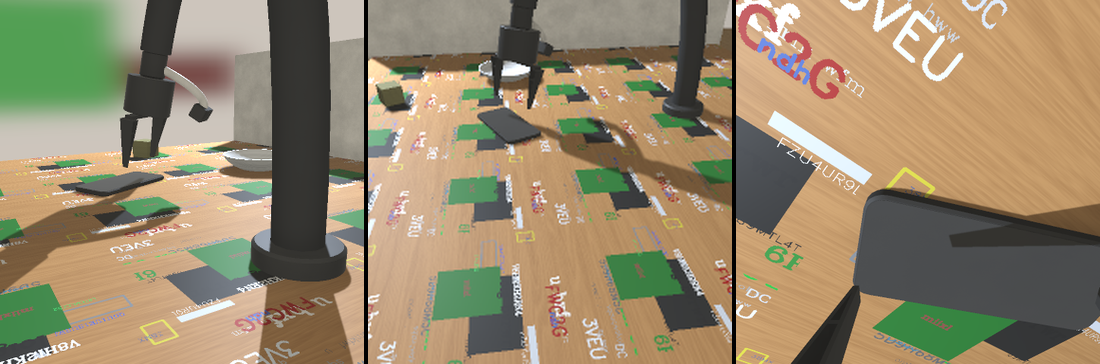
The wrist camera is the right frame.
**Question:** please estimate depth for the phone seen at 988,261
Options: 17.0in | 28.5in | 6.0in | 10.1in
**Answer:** 6.0in

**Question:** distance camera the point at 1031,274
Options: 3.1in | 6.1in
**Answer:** 6.1in

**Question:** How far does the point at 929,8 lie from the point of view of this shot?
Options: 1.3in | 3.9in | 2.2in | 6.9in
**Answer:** 3.9in

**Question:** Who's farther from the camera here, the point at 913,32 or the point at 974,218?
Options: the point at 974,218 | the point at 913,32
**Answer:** the point at 974,218

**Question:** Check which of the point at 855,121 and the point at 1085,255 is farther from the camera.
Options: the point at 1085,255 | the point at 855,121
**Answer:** the point at 1085,255

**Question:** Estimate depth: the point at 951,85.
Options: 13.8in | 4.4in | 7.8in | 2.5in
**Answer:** 4.4in

